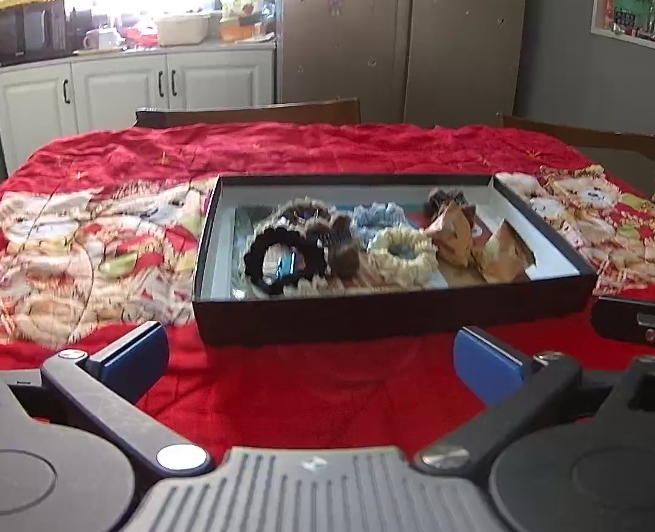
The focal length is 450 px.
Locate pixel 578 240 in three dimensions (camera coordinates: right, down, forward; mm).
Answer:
(273, -21, 439)

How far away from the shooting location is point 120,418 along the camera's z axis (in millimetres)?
73

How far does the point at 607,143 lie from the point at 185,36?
167.5 centimetres

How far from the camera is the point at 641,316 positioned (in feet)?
0.491

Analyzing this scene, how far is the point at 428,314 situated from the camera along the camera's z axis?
0.318 meters

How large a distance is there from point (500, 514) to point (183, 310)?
0.318 meters

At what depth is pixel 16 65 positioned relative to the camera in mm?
1521

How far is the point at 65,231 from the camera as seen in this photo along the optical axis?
42.4 cm

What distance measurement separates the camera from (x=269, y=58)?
1.716m

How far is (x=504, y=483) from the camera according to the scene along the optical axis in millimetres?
56

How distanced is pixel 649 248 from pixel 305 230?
16.19 inches

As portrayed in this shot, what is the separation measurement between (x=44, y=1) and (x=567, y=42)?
2.117 metres

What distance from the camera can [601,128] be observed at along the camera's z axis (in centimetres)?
121.7

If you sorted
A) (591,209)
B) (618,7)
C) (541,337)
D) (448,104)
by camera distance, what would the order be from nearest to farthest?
(541,337) < (591,209) < (618,7) < (448,104)

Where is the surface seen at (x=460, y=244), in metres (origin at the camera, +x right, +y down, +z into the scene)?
(0.117, -0.018, 0.385)

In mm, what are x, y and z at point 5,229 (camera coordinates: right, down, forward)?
(-353, -30, 406)

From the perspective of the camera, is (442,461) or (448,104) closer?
(442,461)

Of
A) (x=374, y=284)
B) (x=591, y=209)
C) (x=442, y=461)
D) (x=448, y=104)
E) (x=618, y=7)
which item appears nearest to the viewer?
(x=442, y=461)

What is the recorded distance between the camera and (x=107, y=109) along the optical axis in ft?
5.620

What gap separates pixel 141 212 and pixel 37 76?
1.715 m

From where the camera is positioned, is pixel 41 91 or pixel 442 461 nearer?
pixel 442 461

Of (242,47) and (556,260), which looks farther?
(242,47)

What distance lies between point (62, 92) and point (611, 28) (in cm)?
215.2
